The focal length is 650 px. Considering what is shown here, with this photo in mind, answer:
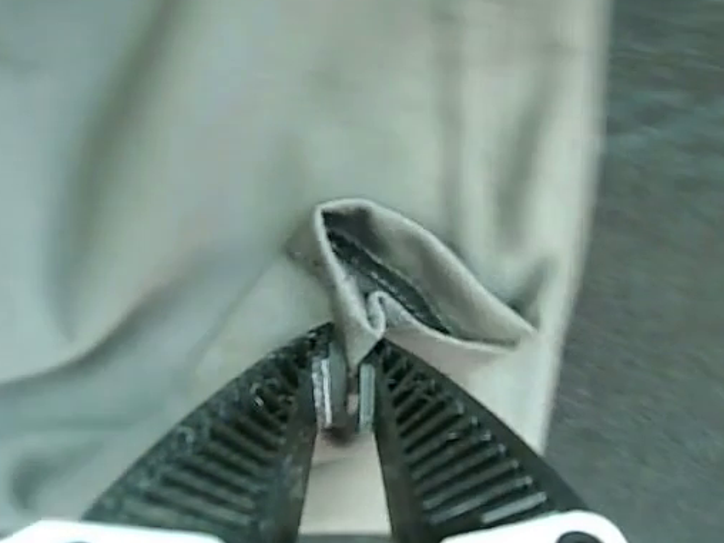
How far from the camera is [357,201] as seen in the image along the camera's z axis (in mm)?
130

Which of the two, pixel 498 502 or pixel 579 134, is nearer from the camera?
pixel 498 502

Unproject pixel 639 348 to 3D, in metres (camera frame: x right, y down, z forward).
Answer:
(0.067, 0.019, 0.158)

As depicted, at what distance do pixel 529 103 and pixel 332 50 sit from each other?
1.55 inches

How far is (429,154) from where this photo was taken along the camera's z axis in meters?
0.13

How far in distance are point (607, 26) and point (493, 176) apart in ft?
0.11

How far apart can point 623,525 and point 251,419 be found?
13.2 centimetres

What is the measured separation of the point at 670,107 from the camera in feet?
0.43

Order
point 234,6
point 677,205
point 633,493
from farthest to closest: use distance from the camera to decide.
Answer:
point 633,493 → point 677,205 → point 234,6

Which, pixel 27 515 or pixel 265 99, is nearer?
pixel 265 99

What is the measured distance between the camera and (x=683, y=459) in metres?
0.17

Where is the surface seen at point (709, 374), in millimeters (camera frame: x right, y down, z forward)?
(86, 25, 161)

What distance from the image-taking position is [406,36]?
0.12m

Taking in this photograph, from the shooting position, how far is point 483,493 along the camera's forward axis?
0.292ft

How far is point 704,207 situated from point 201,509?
0.388ft

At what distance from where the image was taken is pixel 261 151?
127mm

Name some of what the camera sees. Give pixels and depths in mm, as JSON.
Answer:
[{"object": "grey shirt", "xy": [278, 80], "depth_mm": 121}]

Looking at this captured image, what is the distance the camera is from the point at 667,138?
0.13m
